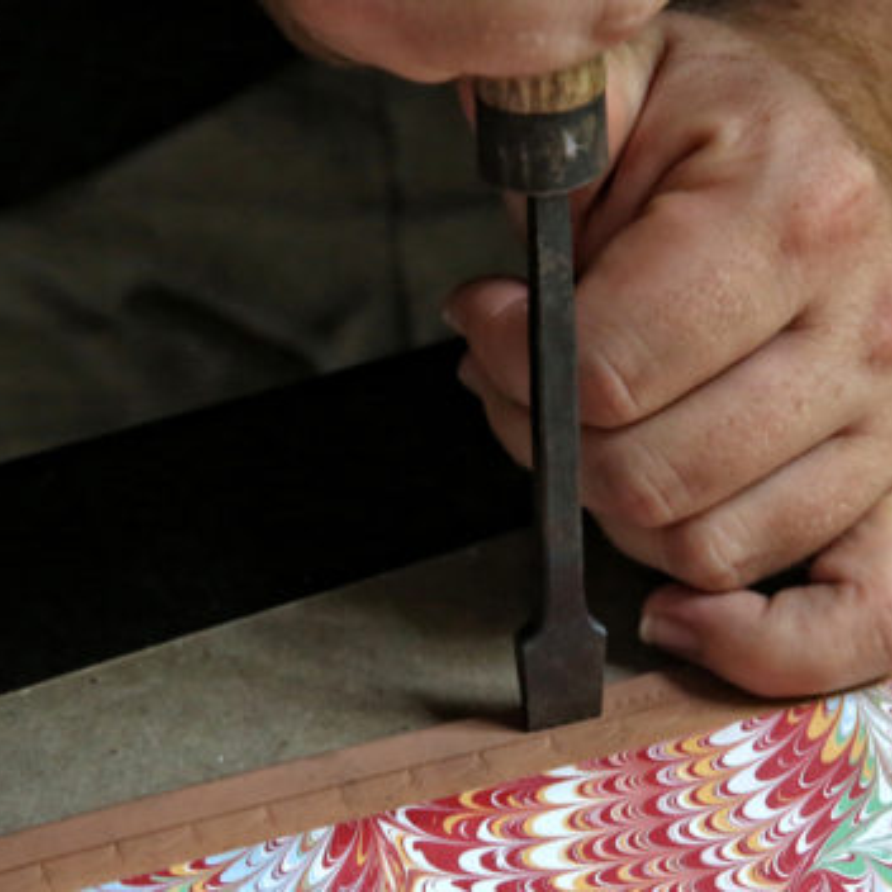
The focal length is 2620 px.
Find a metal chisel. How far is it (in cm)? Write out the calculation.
Position in the image: (551, 168)
Opposite edges: (541, 77), (566, 720)
Apparent size = sqrt((566 - 541)^2 + (720 - 77)^2) = 643 px
Real size ≈ 9.5 cm
Distance = focal length * real size / apparent size = 2620 * 9.5 / 643 = 38.7 cm
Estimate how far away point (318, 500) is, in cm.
48.0
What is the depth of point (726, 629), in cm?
43.2
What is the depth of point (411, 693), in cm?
44.0
